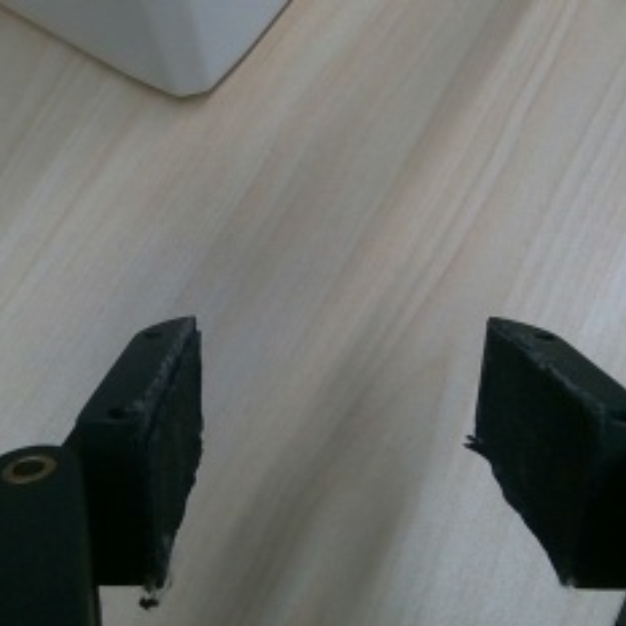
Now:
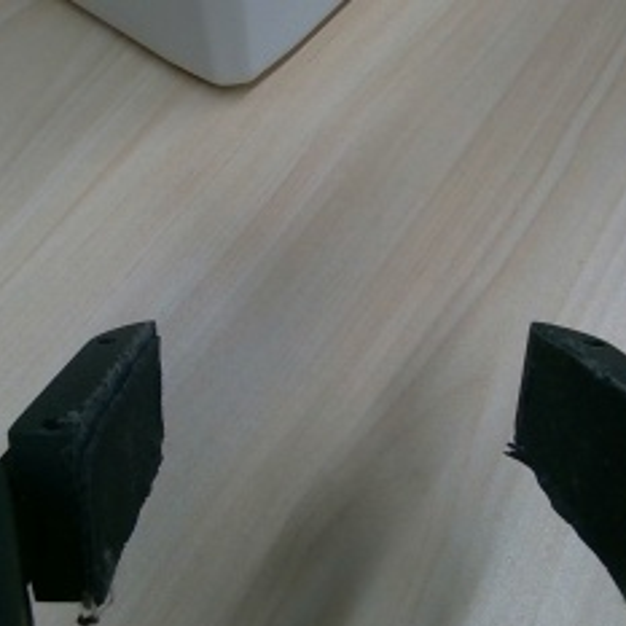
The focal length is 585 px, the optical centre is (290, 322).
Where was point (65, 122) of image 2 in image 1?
[36, 144]
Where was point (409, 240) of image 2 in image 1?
[370, 235]
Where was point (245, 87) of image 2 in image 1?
[204, 95]
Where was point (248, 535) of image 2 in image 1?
[247, 517]
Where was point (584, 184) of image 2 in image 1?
[529, 165]
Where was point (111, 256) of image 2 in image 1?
[97, 274]
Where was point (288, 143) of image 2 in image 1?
[251, 148]
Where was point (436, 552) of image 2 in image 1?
[409, 515]
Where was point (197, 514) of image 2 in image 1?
[201, 502]
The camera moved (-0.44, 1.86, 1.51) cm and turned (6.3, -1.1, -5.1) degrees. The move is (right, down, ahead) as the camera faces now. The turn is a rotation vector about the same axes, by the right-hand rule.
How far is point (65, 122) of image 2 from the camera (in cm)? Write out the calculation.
Same point in image 1: (36, 144)
Lens distortion: small
With the camera's turn undone = (36, 144) rotated by (-6.3, 1.1, 5.1) degrees = (70, 193)
Parallax in y = 193 - 122 = 71 px
Pixels from centre = 193 - 322 = -129 px
Depth = (focal length * move down - pixels from centre * move ahead) / parallax = (585 * 1.86 - (-129) * 1.51) / 71 = (1088.1 - (-194.79)) / 71 = 1282.89 / 71 = 18.1 cm
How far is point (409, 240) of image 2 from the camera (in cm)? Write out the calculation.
Same point in image 1: (370, 235)
Lens distortion: small
With the camera's turn undone = (370, 235) rotated by (-6.3, 1.1, 5.1) degrees = (385, 308)
Parallax in y = 308 - 240 = 68 px
Pixels from centre = 308 - 322 = -14 px
Depth = (focal length * move down - pixels from centre * move ahead) / parallax = (585 * 1.86 - (-14) * 1.51) / 68 = (1088.1 - (-21.14)) / 68 = 1109.24 / 68 = 16.3 cm
